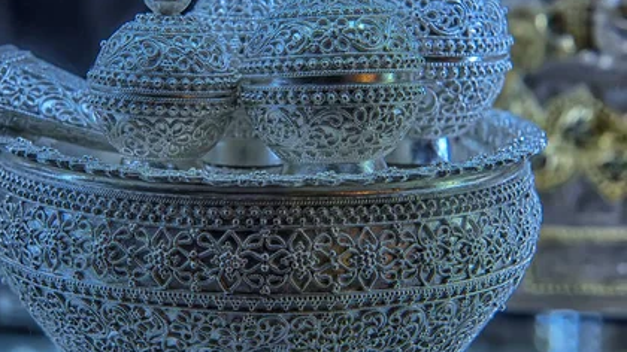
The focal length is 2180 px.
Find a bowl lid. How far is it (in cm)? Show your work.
Position in the image: (468, 164)
Endpoints: (2, 155), (544, 146)
Span in pixels = sqrt((544 - 2)^2 + (155 - 146)^2) = 542 px
Physical span: about 19.7 cm
Distance from the camera = focal length * physical span / span in pixels = 2180 * 19.7 / 542 = 79.2 cm
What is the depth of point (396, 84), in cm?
77.9
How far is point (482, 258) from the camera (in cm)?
79.6
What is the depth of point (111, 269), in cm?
78.0
